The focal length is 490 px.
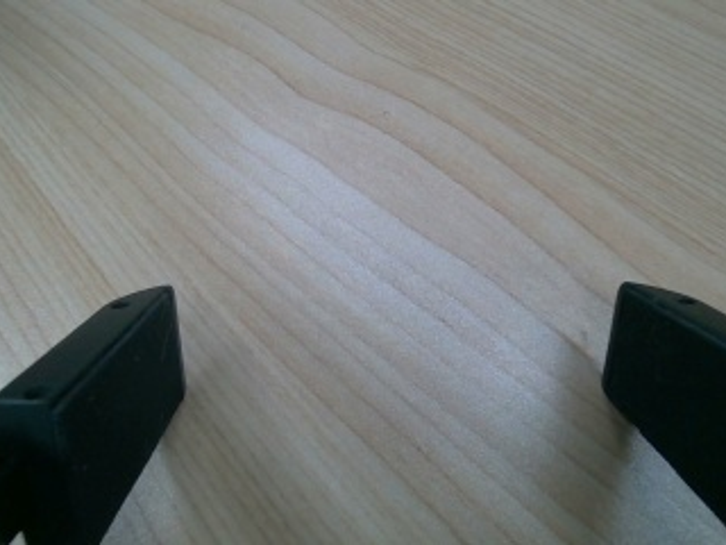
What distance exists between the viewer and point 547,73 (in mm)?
144

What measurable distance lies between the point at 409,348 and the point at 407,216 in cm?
3.3

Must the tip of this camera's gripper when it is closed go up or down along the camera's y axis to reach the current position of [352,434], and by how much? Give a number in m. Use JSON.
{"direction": "down", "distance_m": 0.025}

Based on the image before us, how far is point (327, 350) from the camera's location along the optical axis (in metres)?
0.103

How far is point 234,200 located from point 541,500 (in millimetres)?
92

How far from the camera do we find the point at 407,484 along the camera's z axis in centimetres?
9.1

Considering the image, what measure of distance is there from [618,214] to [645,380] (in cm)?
5.5

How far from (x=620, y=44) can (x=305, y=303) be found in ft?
0.414

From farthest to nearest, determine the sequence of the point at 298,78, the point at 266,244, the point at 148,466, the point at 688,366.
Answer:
the point at 298,78 > the point at 266,244 > the point at 148,466 > the point at 688,366

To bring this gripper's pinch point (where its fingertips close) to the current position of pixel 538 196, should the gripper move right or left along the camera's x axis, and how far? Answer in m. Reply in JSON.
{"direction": "right", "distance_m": 0.038}

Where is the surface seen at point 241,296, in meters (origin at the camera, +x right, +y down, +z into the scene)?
(-0.027, 0.005, 0.108)

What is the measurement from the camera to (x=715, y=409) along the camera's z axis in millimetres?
66

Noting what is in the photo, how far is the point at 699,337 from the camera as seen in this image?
0.068 m

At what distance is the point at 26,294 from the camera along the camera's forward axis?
0.351 ft

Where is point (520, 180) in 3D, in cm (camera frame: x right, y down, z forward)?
(4.0, -2.3, 12.6)

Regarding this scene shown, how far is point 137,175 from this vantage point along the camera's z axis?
0.123 metres

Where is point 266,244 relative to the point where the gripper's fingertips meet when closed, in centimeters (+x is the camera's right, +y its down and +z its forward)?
(-2.8, -1.3, 0.2)

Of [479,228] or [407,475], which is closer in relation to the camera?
[407,475]

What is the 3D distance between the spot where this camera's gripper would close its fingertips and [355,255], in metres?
0.013

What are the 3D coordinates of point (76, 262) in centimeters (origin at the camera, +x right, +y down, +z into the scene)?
(-6.6, -0.2, 11.1)

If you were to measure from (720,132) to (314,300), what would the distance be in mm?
119

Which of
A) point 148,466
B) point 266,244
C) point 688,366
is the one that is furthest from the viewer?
point 266,244

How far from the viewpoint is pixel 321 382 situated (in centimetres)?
10.0

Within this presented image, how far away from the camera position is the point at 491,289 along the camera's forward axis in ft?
0.363

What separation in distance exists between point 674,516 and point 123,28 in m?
0.187

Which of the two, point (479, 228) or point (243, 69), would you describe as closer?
point (479, 228)
